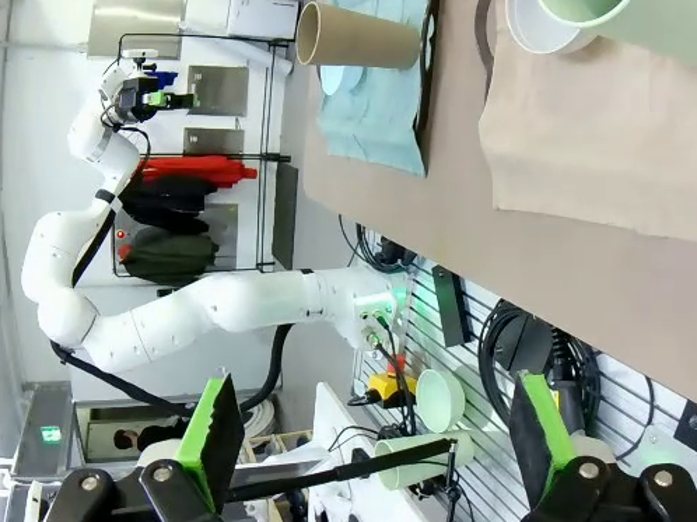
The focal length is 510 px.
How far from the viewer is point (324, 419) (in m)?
1.353

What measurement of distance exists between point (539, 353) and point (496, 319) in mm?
98

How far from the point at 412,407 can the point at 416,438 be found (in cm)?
14.3

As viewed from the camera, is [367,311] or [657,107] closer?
[657,107]

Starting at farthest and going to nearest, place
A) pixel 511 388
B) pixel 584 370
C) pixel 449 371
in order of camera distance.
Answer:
pixel 449 371 > pixel 511 388 > pixel 584 370

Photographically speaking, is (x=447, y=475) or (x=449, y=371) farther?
(x=449, y=371)

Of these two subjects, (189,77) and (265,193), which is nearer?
(189,77)

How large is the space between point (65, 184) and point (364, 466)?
4.034 meters

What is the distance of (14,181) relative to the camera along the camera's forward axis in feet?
11.823

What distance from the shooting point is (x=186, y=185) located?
13.063 ft

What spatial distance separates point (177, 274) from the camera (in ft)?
13.683

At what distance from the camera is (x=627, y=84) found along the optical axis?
36.1 centimetres

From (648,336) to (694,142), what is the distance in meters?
0.164

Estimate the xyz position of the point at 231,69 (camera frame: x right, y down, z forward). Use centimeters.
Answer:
(-100.4, -162.7, 404.8)

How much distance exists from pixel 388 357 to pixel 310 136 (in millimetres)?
508

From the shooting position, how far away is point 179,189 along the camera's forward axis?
396.5 centimetres

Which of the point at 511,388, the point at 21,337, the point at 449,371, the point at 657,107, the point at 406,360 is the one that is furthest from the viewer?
the point at 21,337

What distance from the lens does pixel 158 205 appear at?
13.027 feet

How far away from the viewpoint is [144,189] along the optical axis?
3.899m

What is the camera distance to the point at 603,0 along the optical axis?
27.0 centimetres

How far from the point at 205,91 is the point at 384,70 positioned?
12.080 feet

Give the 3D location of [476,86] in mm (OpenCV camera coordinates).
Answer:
(150, -207, 564)

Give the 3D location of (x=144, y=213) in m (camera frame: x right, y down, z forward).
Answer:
(-1.687, -0.390, 3.974)
